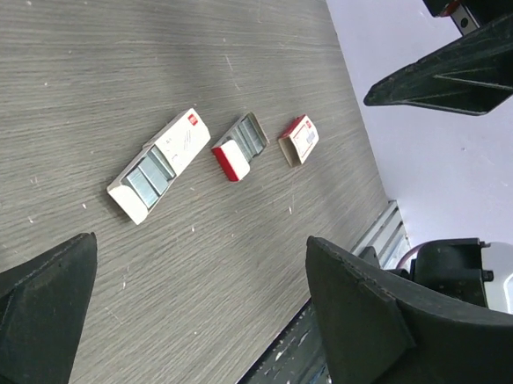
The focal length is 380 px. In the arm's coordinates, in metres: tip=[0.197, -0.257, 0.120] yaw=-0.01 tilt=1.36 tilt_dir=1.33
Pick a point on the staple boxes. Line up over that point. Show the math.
Staple boxes: pixel (158, 165)
Where the gripper would land: (64, 278)
Offset right in the picture: about 0.048 m
Offset up in the picture: about 0.082 m
Picture right, in the arm's axes = (cos(yaw), sin(yaw)) = (cos(-0.01), sin(-0.01)) = (1.000, -0.010)
Picture up, in the arm's axes = (-sin(yaw), cos(yaw)) = (0.010, 1.000)
Move = offset right * picture right + offset up * picture up = 0.048 * (1.000, -0.010) + 0.082 * (0.010, 1.000) = (0.049, 0.082) m
Goal = tip + move = (0.197, -0.257) + (0.049, 0.082) = (0.246, -0.175) m
Distance to move = sqrt(0.049^2 + 0.082^2) = 0.096 m
Lined up to begin with (within 0.02 m)? 0.096 >= 0.02, so no
